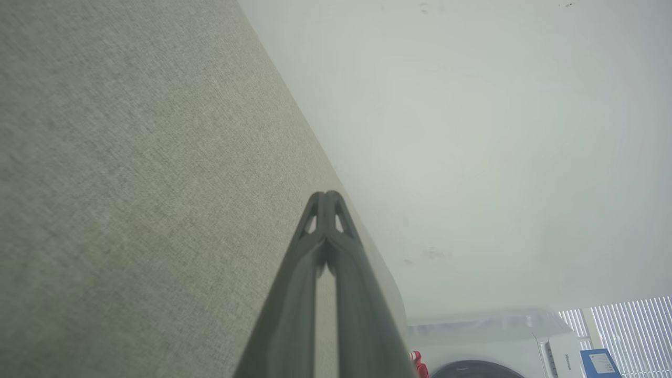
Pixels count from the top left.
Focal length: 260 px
Operator: depth from camera for the surface at (394, 227)
Robot: 84 centimeters.
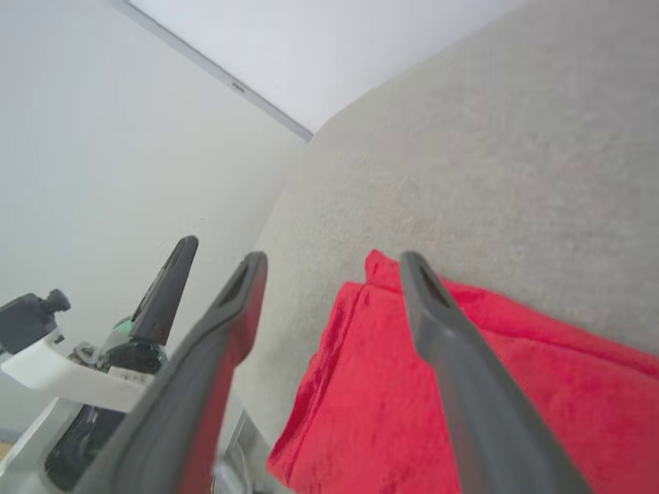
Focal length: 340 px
Operator: depth from camera for the small pale label at (130, 375)
Robot: 23 centimeters.
